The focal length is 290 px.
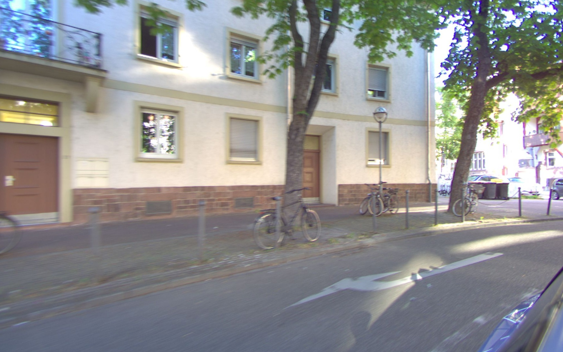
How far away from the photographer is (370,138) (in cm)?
1386

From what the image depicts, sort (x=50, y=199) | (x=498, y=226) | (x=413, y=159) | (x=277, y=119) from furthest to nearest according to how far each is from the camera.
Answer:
(x=413, y=159) → (x=277, y=119) → (x=498, y=226) → (x=50, y=199)

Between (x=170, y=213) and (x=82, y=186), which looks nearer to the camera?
(x=82, y=186)

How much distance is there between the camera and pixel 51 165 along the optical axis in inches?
304

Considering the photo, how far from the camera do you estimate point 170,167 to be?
9.39m

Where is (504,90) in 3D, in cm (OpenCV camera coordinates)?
(876, -322, 1157)

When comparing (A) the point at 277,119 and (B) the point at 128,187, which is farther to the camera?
(A) the point at 277,119

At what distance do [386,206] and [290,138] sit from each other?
16.3 ft

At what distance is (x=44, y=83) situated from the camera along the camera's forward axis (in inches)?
293

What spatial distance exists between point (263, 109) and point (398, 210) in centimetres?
624

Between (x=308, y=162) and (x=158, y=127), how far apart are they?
6.50 meters

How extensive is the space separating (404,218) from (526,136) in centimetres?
3823

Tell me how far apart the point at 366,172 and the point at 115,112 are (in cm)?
1029

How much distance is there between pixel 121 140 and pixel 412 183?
12.6 metres

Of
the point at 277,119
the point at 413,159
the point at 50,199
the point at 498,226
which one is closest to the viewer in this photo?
the point at 50,199

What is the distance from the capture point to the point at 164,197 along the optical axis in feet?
30.2

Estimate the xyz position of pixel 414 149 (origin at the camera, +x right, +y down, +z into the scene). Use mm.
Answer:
(6563, -1282, 14508)

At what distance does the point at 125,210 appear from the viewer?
8563mm

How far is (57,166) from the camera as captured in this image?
7791mm

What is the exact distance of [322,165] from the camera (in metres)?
13.3

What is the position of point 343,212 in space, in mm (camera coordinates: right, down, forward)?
(2254, 1282, 10737)

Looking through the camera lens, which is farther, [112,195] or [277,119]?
[277,119]

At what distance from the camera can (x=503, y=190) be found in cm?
1812
